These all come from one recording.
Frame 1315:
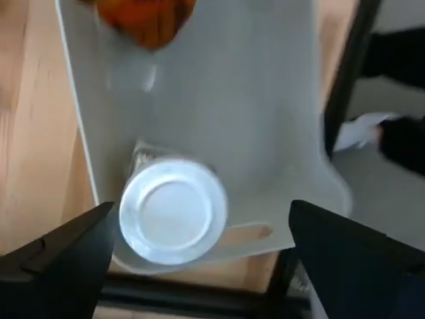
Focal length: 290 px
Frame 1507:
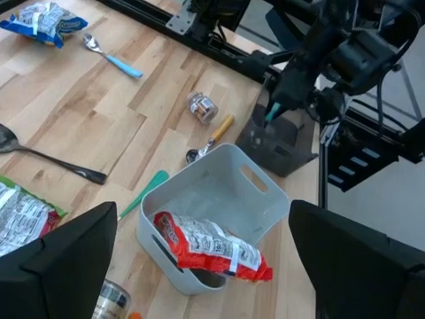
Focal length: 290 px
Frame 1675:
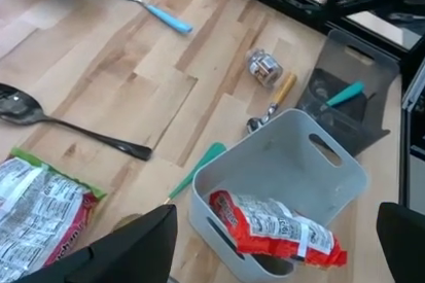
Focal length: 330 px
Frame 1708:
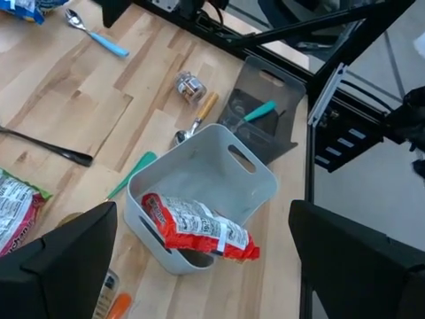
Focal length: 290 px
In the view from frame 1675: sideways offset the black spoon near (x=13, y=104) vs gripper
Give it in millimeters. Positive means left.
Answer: 276
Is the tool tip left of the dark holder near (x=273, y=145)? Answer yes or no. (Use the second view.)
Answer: Yes
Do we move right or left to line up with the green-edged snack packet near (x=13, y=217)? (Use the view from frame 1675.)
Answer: left
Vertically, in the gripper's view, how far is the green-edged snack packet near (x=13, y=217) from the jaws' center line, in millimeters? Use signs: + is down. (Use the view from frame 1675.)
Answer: 99
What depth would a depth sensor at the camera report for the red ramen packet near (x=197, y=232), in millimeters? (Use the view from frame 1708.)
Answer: 302
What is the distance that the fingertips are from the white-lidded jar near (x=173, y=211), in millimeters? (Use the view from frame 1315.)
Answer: 13
